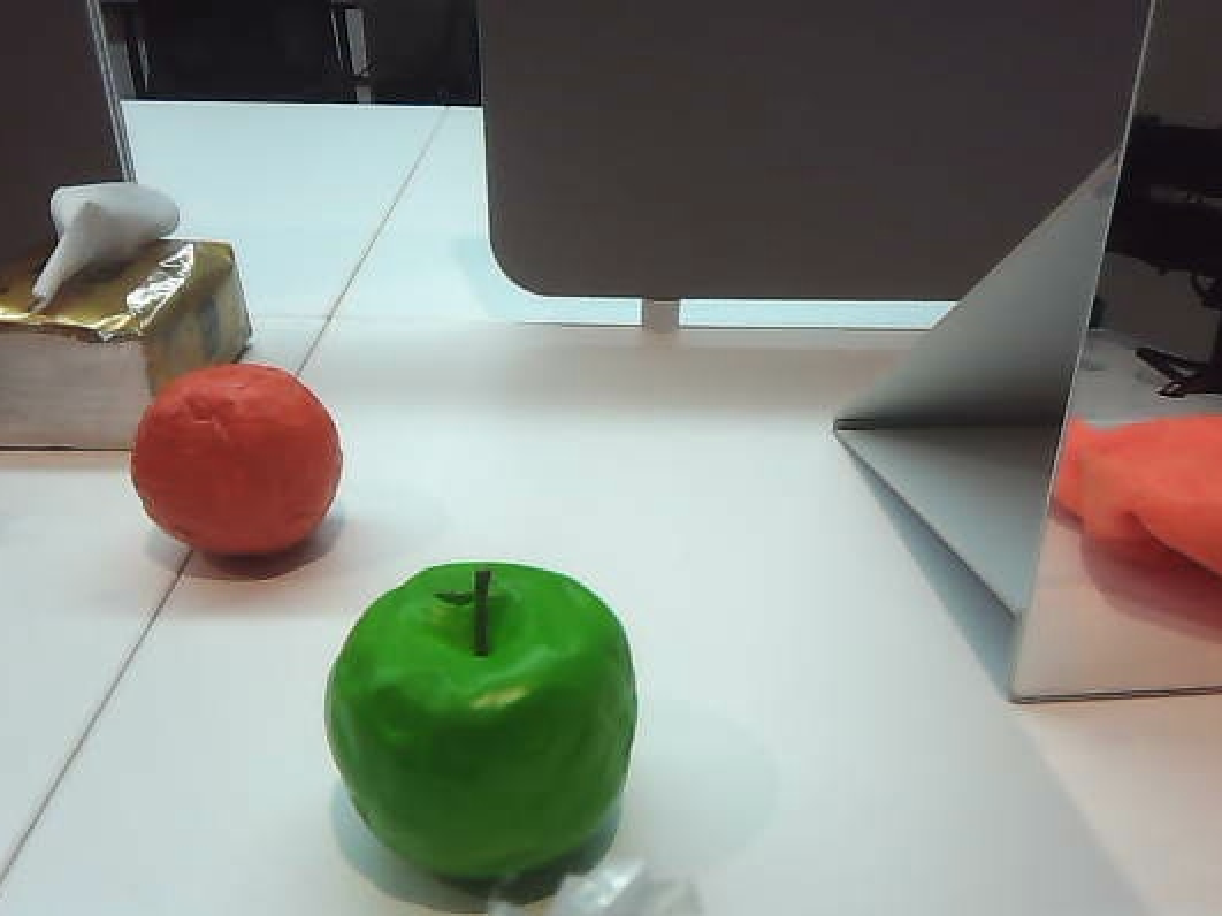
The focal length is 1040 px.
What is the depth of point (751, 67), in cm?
55.8
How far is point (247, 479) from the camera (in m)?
0.372
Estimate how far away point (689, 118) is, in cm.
57.1
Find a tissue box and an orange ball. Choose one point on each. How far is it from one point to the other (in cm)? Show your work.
Tissue box: pixel (67, 373), depth ≈ 46.1 cm
Orange ball: pixel (235, 459), depth ≈ 36.9 cm
Difference across the image ≈ 11.8 cm
Depth difference = 46.1 - 36.9 = 9.2 cm
Distance = √(difference across the image² + depth difference²) = √(11.8² + 9.2²) = 15.0 cm
